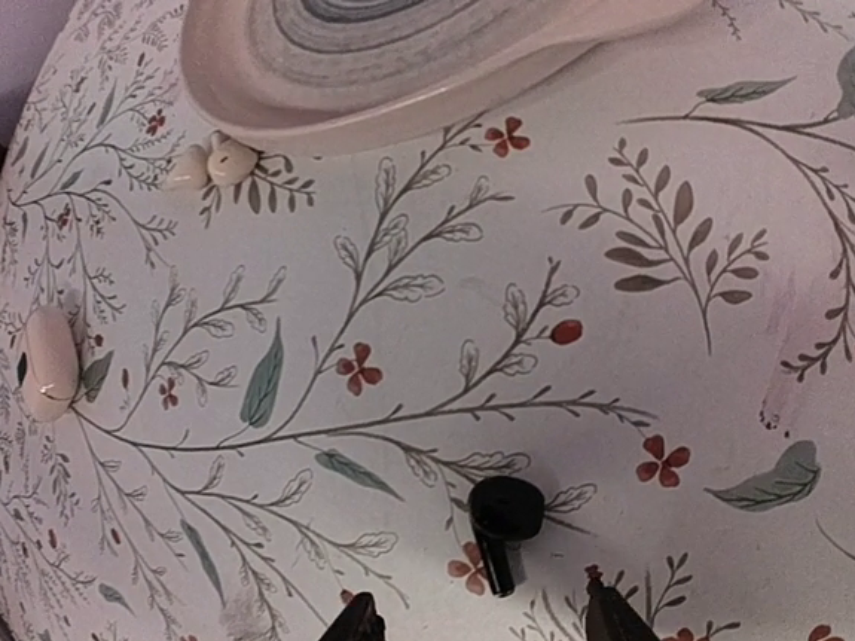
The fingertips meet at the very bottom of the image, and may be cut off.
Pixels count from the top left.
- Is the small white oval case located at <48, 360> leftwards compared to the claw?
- Yes.
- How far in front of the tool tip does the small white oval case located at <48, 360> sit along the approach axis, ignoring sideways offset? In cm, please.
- About 9.3 centimetres, forward only.
